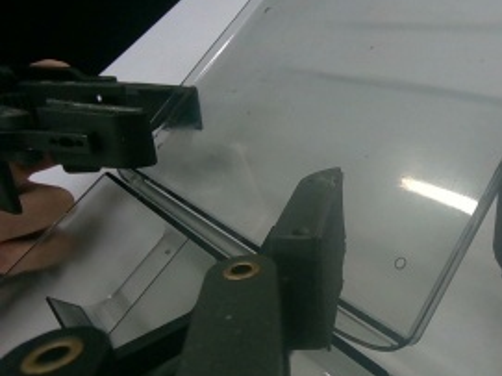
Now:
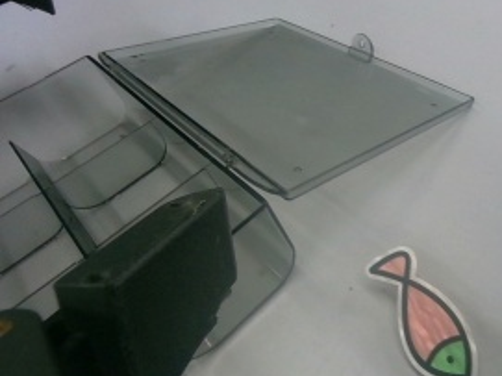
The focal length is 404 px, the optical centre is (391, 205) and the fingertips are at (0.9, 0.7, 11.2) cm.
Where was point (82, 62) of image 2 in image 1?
[102, 181]
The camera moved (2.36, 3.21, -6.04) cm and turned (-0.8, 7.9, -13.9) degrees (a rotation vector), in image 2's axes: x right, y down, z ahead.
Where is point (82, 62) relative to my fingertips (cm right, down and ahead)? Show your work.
In image 1: (102, 181)
Lens distortion: small
Without the rotation = (102, 181) rotated by (0.8, -7.9, 13.9) degrees = (25, 88)
Shift in x = 25 - 82 = -57 px
Pixels from centre = 25 - 391 = -366 px
Depth = (focal length * move right - pixels from centre * move ahead) / shift = (404 * 2.36 - (-366) * (-6.04)) / (-57) = (953.44 - 2210.64) / (-57) = -1257.2 / (-57) = 22.1 cm
Right of the camera ≈ -17.1 cm
Down from the camera ≈ -7.9 cm
Offset = (right, down, depth) - fingertips = (-17.1, -7.9, 22.1) - (0.9, 0.7, 11.2) = (-18.0, -8.6, 10.9) cm
Between the fingers? no
